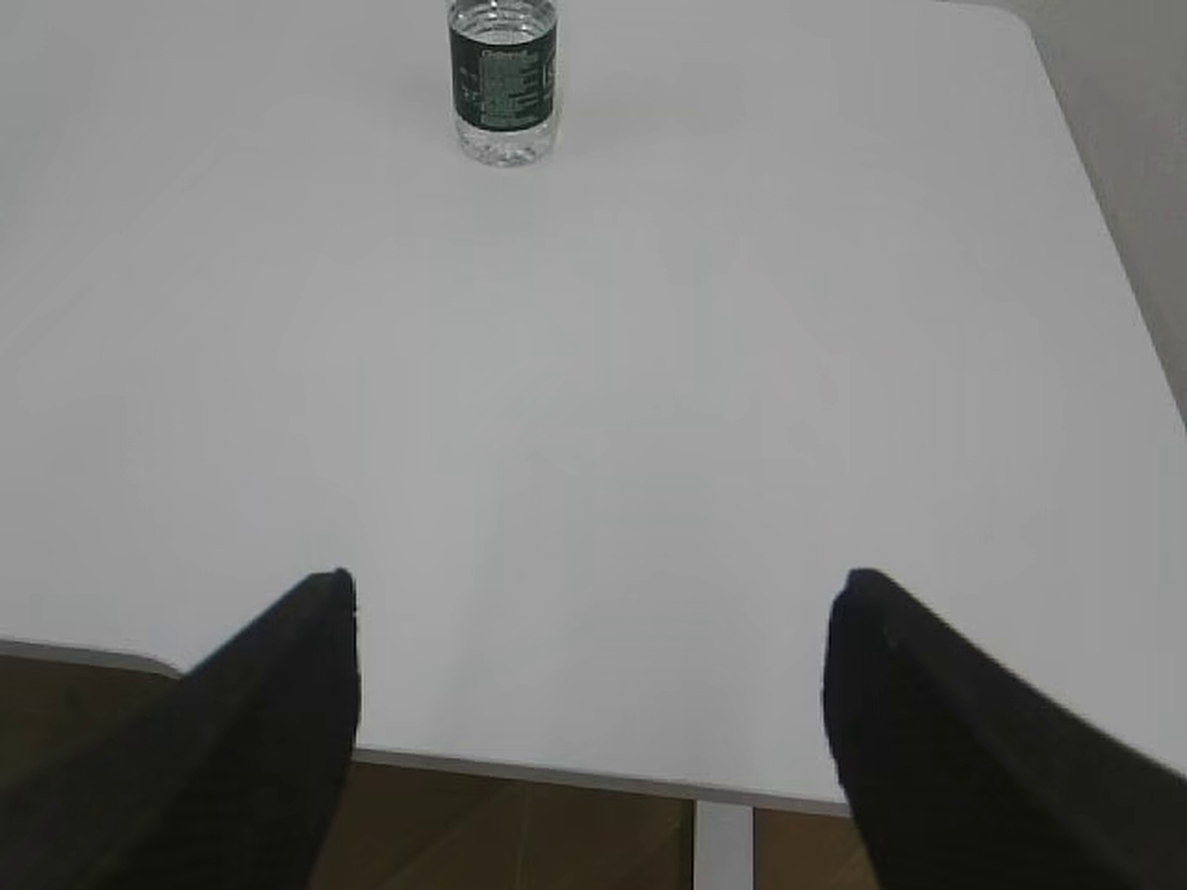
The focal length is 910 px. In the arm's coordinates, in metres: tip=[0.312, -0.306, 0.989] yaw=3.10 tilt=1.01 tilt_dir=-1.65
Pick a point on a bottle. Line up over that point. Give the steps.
Bottle: pixel (503, 84)
Going straight down, the gripper lands at: (537, 853)
Error right in the image ≈ -0.025 m
Error up in the image ≈ 0.379 m
Image right, in the arm's axes = (cos(yaw), sin(yaw)) = (cos(3.10), sin(3.10)) = (-0.999, 0.042)
Image up, in the arm's axes = (-sin(yaw), cos(yaw)) = (-0.042, -0.999)
Move = error right × image right + error up × image up = -0.025 × (-0.999, 0.042) + 0.379 × (-0.042, -0.999) = (0.009, -0.380) m
Target = tip + move = (0.312, -0.306) + (0.009, -0.380) = (0.321, -0.686) m
Length of the move = √(0.009² + (-0.380)²) = 0.380 m
Lined up before moving (within 0.02 m)? 0.380 ≥ 0.02, so no
